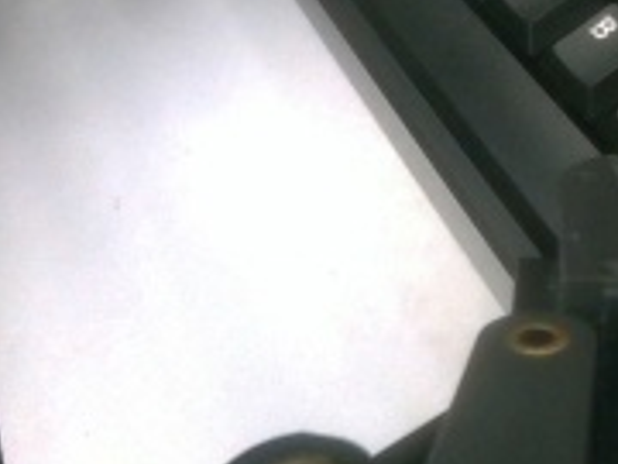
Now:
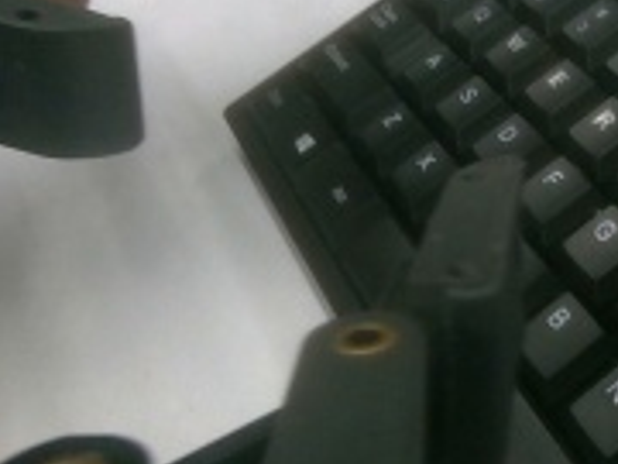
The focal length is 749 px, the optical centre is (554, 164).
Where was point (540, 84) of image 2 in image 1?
out of view
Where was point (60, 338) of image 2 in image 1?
[45, 89]
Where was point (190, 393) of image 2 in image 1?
[189, 137]
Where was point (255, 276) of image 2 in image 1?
[258, 25]
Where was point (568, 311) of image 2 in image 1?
[615, 21]
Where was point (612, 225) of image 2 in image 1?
out of view
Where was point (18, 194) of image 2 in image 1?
out of view
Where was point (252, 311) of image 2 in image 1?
[255, 57]
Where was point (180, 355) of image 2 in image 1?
[177, 102]
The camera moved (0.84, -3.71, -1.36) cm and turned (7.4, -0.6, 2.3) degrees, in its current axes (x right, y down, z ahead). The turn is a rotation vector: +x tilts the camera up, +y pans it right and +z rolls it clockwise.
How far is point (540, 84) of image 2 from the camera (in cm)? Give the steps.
Same point in image 1: out of view, so can't triangulate
Depth ≈ 18.4 cm
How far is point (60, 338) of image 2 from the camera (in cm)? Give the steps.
Same point in image 1: (45, 89)
Lens distortion: too large to triangulate
Depth ≈ 20.2 cm
